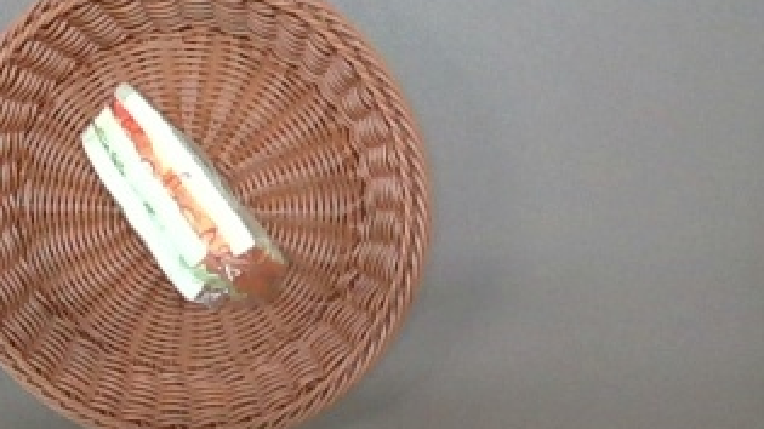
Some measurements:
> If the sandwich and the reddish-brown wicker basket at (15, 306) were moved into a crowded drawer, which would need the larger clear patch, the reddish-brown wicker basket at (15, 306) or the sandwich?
the reddish-brown wicker basket
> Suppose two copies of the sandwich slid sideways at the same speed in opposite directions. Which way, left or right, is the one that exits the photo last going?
right
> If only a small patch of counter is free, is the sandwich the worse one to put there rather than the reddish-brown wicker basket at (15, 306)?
no
